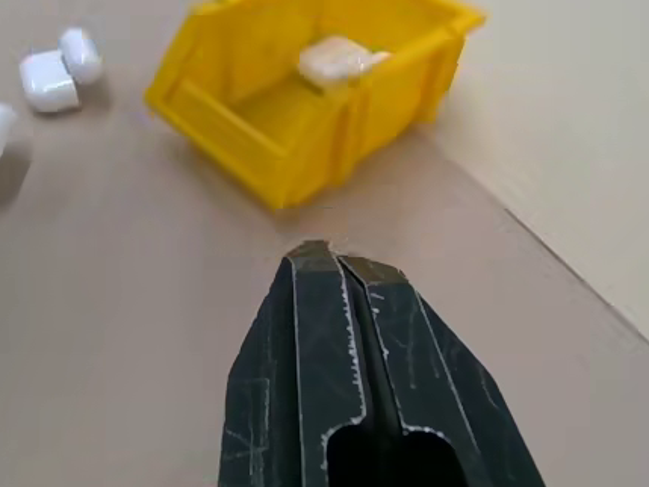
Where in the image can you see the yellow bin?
(316, 97)

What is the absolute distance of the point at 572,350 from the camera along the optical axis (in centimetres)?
30.0

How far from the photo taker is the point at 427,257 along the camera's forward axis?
325 millimetres

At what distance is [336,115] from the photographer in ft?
0.977

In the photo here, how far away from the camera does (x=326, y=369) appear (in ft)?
0.211

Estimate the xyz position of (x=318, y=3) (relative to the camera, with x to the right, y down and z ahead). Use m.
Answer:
(-0.004, -0.163, 0.401)

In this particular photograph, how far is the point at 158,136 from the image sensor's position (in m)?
0.362

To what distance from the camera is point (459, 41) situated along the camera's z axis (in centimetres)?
36.0

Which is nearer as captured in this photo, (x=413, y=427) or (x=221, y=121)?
(x=413, y=427)

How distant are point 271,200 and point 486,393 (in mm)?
253

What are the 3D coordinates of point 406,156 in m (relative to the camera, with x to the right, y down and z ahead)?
(0.051, -0.055, 0.377)

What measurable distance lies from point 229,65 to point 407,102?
11.1 cm

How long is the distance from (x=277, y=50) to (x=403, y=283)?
34.5 centimetres

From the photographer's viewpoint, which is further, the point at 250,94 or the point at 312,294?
the point at 250,94

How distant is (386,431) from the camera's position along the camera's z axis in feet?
0.202

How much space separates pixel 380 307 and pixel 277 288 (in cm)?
1.4

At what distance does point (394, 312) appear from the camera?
0.072m

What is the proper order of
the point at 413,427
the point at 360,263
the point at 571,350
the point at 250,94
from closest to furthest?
the point at 413,427 → the point at 360,263 → the point at 571,350 → the point at 250,94
